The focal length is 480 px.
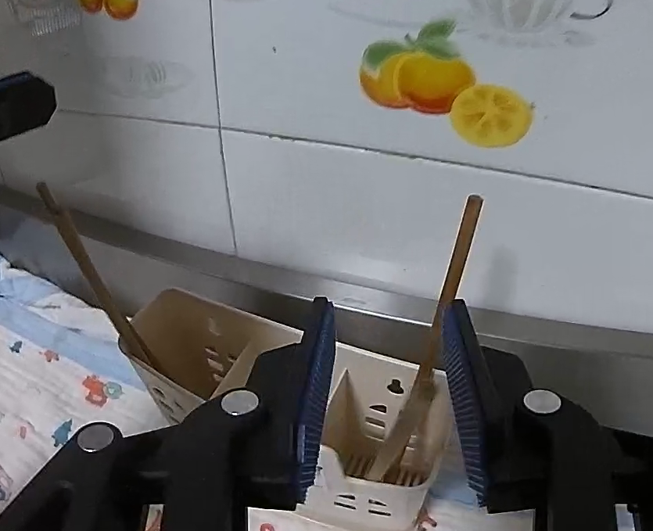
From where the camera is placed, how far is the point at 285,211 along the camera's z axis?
34.3 cm

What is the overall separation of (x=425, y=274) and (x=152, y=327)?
0.189m

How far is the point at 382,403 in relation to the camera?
0.290m

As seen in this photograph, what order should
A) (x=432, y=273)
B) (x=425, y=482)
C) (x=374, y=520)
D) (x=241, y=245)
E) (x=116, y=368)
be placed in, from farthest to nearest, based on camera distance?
(x=116, y=368) > (x=241, y=245) > (x=432, y=273) > (x=374, y=520) > (x=425, y=482)

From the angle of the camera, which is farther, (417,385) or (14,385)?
(14,385)

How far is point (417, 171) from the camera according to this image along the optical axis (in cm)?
28.6

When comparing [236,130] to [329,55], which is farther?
[236,130]

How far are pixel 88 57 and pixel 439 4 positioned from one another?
0.885ft

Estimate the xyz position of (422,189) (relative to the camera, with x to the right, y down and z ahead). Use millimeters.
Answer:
(60, -47, 293)

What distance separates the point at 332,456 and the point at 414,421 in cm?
5.7

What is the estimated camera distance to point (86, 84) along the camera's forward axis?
337 mm

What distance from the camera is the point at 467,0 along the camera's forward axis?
212 millimetres

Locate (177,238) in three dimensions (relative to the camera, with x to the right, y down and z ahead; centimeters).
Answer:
(-12.9, -2.0, 40.5)

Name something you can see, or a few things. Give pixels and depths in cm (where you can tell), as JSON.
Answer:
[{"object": "wooden chopstick", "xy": [459, 255]}, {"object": "tiled wall", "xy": [463, 169], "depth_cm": 27.4}, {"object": "cream utensil holder", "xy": [377, 450]}]

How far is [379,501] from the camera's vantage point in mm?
264

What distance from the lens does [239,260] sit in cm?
38.5

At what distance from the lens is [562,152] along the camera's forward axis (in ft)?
0.804

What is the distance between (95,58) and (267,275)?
218mm
